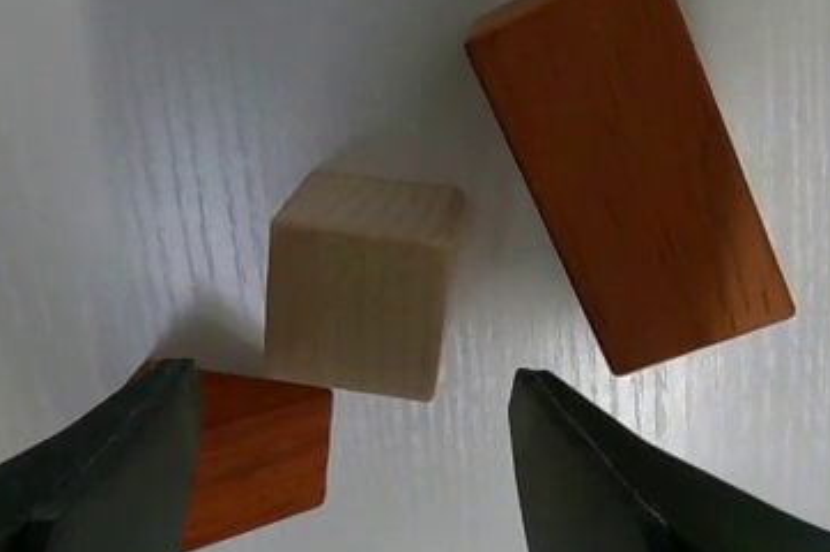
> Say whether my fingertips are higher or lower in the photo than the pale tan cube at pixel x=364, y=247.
Lower
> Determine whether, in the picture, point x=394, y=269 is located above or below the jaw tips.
Above
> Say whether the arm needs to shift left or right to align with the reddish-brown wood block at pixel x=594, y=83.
right
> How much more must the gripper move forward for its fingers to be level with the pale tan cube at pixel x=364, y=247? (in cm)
1.4
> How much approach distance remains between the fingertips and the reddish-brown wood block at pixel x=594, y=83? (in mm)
22
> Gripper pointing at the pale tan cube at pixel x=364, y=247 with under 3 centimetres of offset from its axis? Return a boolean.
True
